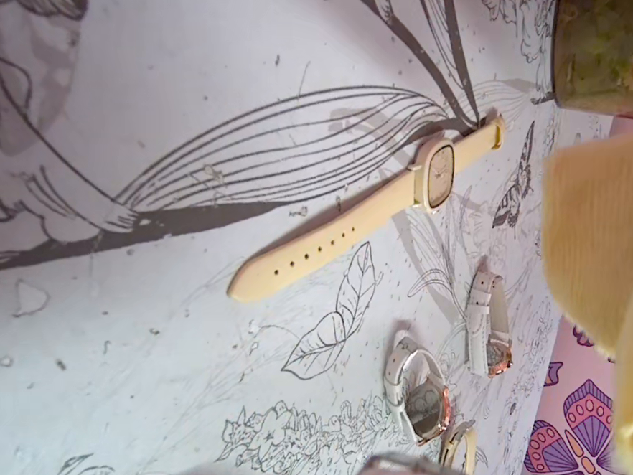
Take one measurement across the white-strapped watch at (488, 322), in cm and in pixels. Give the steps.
Actual size ~ 8.1 cm
Edges: (485, 267), (491, 376)
Size in the image = sqrt((491 - 485)**2 + (376 - 267)**2) = 109 px
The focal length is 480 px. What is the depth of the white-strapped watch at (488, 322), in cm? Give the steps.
Distance from the camera = focal length * actual size / size in the image = 480 * 8.1 / 109 = 35.7 cm
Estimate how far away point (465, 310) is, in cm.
35.0
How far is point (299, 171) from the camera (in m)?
0.171
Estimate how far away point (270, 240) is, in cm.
16.7
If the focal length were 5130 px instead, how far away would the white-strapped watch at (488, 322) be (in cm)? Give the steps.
Distance from the camera = focal length * actual size / size in the image = 5130 * 8.1 / 109 = 381.2 cm
